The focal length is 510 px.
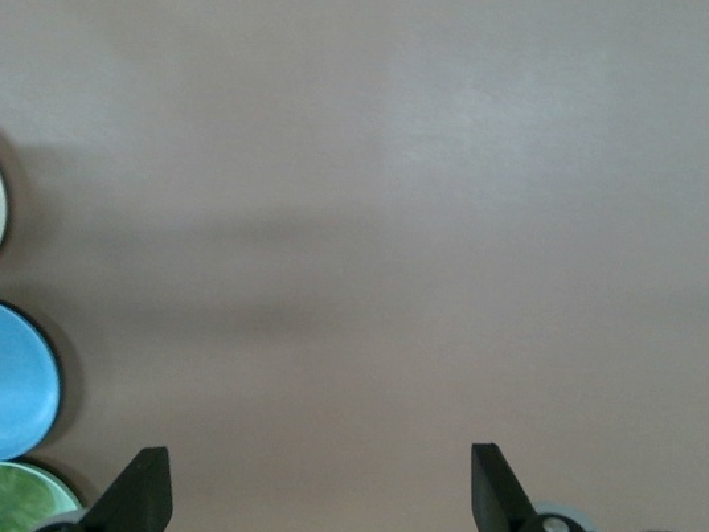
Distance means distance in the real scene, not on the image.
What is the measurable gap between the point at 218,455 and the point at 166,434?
0.067m

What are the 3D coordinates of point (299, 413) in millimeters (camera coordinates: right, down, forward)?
(-63, 168, 584)

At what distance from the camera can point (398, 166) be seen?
0.528 metres

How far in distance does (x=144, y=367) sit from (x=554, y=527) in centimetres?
56.1

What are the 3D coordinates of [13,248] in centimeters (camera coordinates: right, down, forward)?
(-38.0, -2.0, 56.8)

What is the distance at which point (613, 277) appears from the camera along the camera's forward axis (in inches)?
21.08

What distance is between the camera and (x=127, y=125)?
53.7 centimetres

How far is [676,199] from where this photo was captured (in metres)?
0.517

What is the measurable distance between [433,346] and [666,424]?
27.4 cm

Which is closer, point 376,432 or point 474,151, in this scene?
point 474,151

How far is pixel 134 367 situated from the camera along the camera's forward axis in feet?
1.922

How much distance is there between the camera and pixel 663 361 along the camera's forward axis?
0.549 meters

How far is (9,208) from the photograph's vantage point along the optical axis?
560mm

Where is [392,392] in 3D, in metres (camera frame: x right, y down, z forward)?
(0.042, 0.142, 0.573)

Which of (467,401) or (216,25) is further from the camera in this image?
(467,401)

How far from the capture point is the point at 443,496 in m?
0.592

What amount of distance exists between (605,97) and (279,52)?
32.8cm

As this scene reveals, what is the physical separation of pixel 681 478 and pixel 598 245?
289 mm

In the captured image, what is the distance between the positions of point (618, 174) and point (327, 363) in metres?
0.365

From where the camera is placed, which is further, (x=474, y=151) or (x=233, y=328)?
(x=233, y=328)

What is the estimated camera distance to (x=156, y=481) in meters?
0.140
